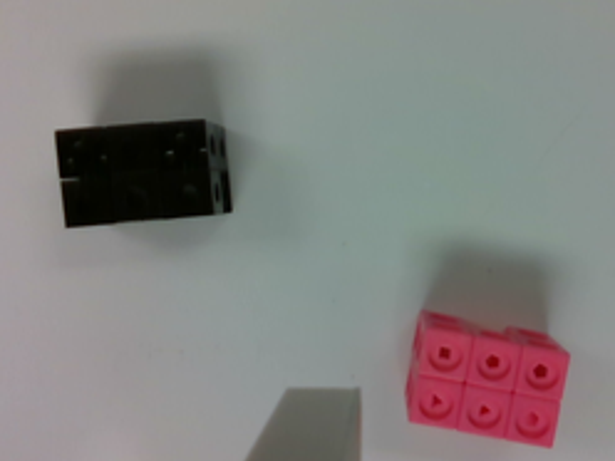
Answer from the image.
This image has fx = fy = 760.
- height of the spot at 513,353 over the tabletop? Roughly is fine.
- 39 mm
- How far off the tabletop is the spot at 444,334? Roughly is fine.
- 38 mm
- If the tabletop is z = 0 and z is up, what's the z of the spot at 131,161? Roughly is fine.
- 35 mm
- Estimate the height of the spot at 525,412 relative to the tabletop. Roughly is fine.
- 39 mm
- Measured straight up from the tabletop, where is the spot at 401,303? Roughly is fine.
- 0 mm
